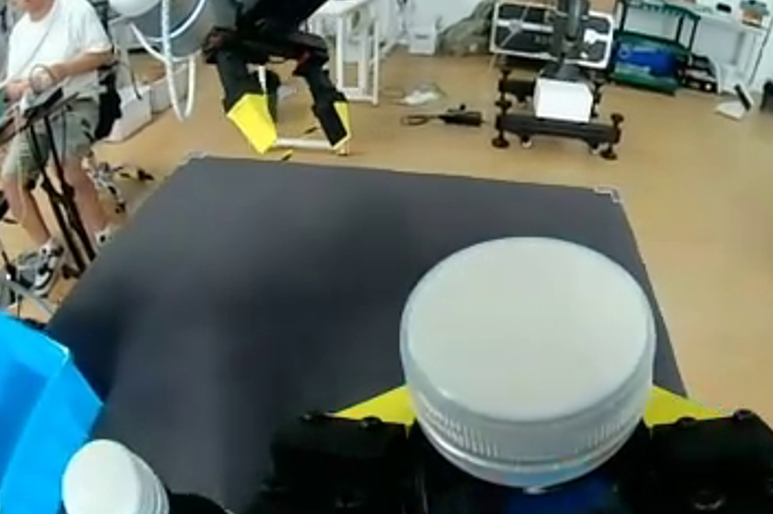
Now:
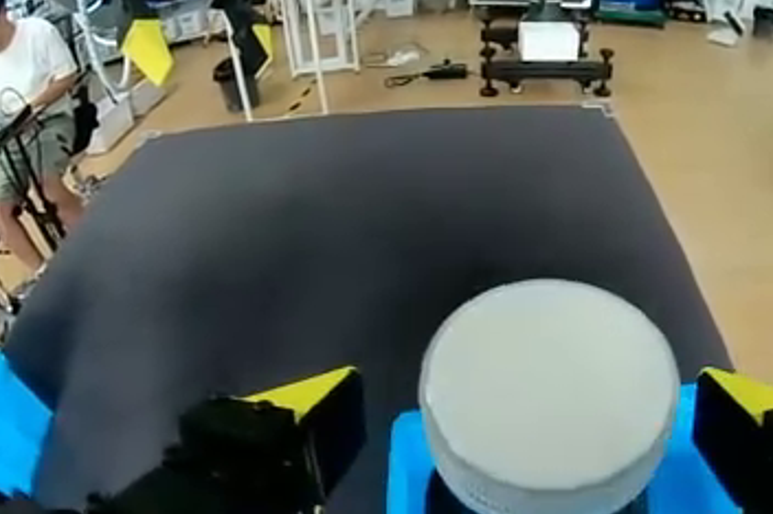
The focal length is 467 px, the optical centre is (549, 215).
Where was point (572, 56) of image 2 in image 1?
[583, 116]
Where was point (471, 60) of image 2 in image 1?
[486, 109]
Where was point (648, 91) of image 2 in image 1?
[653, 157]
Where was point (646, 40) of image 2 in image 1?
[656, 106]
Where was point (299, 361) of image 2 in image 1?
[344, 386]
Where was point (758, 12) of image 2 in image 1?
[768, 86]
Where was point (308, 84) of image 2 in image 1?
hidden
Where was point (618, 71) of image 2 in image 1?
[625, 136]
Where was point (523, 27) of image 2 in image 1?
[540, 83]
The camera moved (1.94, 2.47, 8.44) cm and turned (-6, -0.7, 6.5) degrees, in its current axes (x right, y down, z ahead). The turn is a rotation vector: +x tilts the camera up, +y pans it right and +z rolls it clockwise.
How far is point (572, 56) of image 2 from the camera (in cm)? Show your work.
In image 1: (583, 116)
Lens distortion: small
With the camera's turn undone = (583, 116) rotated by (6, 0.7, -6.5) degrees = (575, 60)
Shift in y = 60 - 56 = 4 px, too small to triangulate
Estimated depth ≈ 229.5 cm
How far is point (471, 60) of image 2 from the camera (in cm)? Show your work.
In image 1: (486, 109)
Lens distortion: too large to triangulate
Estimated depth ≈ 268.0 cm
